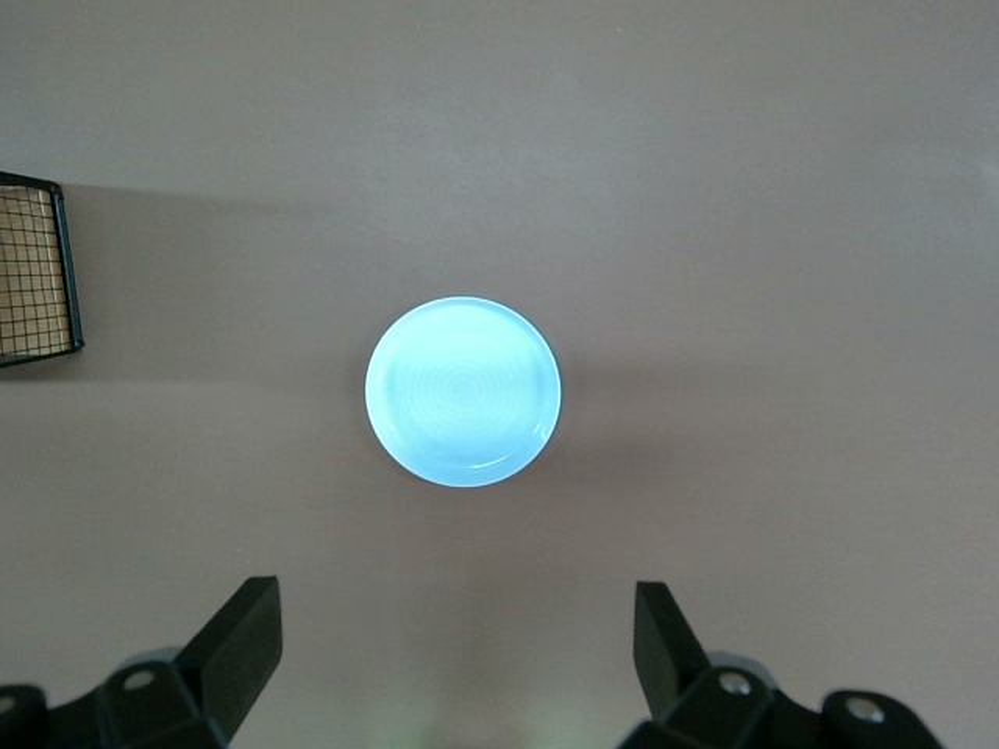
Q: In which lateral direction, left or right, does the plate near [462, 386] sit relative to the gripper?
A: left
Q: In the approach direction, what's the distance between the fingertips and the plate? In centimeters, please. A rough figure will do. Digits only.
A: 43
